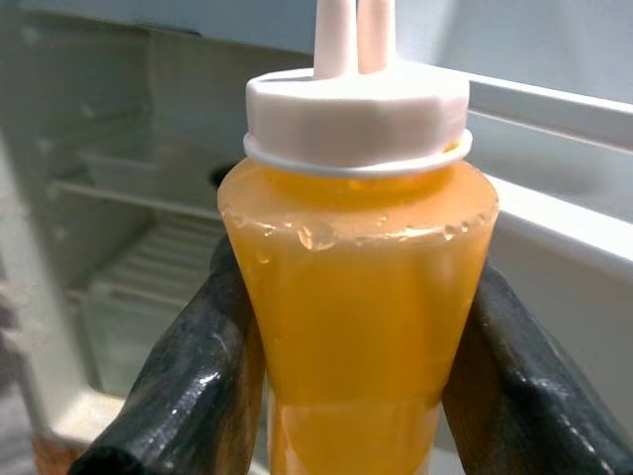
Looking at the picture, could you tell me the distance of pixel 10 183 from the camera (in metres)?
0.46

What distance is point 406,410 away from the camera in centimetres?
7.1

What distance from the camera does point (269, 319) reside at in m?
0.06

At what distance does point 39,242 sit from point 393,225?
59.5 centimetres

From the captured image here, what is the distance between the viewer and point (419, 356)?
0.212 ft

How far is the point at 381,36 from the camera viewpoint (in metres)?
0.06

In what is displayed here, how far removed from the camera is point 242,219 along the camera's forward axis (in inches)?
2.37

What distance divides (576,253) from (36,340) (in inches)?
25.24

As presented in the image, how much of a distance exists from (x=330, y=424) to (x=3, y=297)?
57.6 cm

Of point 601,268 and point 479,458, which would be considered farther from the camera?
point 601,268

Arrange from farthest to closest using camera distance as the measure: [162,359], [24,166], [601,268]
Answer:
[24,166]
[601,268]
[162,359]

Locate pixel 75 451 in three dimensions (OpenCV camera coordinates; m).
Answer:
(-0.397, 0.363, 0.654)

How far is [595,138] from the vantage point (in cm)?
16.3

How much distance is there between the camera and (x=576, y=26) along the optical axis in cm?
20.5

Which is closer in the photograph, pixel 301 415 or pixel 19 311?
pixel 301 415

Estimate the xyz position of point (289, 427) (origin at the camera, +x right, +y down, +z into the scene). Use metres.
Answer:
(-0.005, 0.037, 0.075)

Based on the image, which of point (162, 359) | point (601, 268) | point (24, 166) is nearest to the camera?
point (162, 359)

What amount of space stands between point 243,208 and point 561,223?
0.540ft

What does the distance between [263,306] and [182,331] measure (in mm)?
13

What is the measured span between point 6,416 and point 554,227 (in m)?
0.84

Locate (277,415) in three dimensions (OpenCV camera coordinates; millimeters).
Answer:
(-7, 34, 75)

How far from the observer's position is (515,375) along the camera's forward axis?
0.183ft
